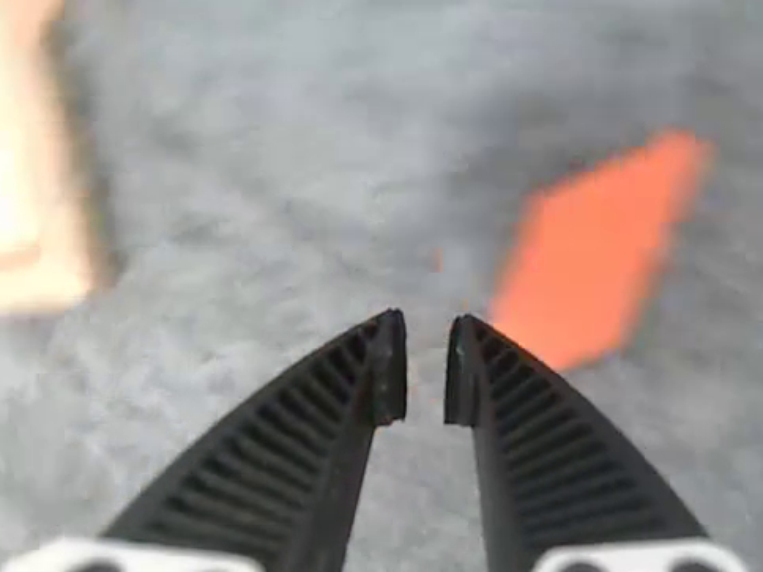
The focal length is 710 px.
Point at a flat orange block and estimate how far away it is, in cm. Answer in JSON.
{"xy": [593, 254], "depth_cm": 16.2}
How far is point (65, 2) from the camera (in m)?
0.15
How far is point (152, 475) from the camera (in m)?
0.17
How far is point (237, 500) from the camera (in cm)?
8.4
